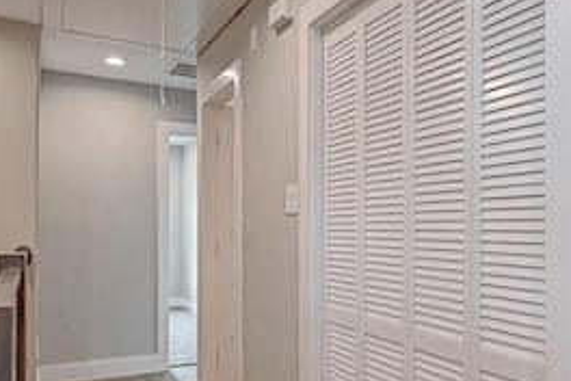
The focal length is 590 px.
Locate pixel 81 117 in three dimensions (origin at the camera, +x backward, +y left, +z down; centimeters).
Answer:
(-511, 159, -57)

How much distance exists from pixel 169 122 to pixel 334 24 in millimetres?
3164

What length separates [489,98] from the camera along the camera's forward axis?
59.3 inches

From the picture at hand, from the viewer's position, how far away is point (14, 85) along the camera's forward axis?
13.1ft

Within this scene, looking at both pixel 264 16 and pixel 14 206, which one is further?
pixel 14 206

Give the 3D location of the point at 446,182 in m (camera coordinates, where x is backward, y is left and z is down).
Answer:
(-1.69, -0.48, -0.02)

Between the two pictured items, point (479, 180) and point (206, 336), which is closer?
point (479, 180)

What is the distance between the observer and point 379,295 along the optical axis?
204 cm

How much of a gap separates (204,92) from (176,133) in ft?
4.44

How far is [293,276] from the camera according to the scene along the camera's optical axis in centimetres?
261

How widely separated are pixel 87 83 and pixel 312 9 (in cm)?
317

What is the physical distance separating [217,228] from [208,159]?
0.49m

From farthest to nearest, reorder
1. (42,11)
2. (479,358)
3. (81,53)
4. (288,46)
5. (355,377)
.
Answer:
(81,53) > (42,11) > (288,46) > (355,377) > (479,358)

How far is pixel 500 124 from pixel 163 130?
4.17 metres

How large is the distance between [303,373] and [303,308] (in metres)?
0.27

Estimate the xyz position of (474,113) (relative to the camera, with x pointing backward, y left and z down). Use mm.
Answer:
(-1555, -520, -206)

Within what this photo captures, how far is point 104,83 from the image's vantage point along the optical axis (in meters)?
5.19

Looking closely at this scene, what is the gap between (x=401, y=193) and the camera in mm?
1924

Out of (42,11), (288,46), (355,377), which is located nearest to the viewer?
(355,377)

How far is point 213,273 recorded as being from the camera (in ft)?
13.9

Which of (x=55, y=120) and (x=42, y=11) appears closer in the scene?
(x=42, y=11)

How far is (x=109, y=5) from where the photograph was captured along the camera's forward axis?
139 inches

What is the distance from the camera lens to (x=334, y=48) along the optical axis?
2.40 meters
